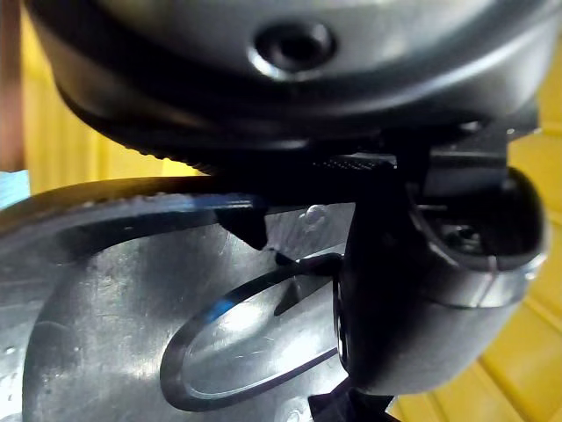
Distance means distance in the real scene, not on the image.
The spot at [122, 128] and the spot at [155, 391] sit about 4 inches from each other.
The z-distance from the camera to the spot at [486, 149] is 2 inches.
Between the spot at [486, 149] and the spot at [143, 320], the distance is 4 inches.
